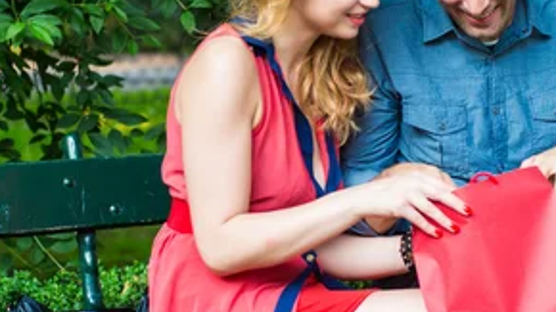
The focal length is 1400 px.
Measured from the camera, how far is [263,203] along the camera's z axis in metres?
3.04

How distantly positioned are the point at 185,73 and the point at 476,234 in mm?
707

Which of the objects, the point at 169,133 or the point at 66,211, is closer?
the point at 169,133

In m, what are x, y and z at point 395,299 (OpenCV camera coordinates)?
(0.24, 0.30, 2.90)

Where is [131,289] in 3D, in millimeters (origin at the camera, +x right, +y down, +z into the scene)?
(-410, 375, 3946)

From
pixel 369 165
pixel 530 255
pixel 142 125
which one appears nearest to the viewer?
pixel 530 255

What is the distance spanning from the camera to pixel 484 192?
2.77m

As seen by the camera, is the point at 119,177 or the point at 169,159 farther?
the point at 119,177

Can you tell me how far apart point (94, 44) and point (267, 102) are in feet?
5.36

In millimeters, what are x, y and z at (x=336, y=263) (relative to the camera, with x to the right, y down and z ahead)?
(132, 243, 3187)

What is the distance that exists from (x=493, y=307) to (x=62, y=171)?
55.9 inches

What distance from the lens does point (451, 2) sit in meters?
3.38

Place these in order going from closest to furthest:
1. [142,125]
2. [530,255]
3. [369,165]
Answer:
[530,255] → [369,165] → [142,125]

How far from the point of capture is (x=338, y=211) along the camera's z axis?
2.82 meters

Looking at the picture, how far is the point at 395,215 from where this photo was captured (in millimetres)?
2815

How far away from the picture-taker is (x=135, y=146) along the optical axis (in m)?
4.66

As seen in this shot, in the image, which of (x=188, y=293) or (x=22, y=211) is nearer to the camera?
(x=188, y=293)

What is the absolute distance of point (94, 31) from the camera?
4210mm

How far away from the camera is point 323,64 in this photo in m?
3.19

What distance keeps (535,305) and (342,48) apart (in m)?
0.85

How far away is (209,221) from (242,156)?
0.15m

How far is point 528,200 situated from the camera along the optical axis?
2779 mm

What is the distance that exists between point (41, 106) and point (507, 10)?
181cm
